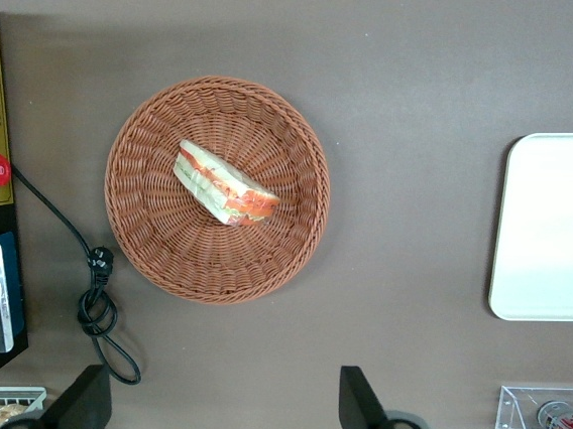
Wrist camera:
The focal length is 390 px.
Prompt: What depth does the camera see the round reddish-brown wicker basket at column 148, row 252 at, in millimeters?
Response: 542

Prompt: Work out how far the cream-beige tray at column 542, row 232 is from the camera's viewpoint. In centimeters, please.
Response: 54.5

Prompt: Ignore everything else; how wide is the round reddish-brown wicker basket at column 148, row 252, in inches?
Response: 11.5

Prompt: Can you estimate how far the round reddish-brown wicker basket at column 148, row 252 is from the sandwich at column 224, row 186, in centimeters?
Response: 17.2

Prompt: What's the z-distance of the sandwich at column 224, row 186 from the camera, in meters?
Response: 0.438

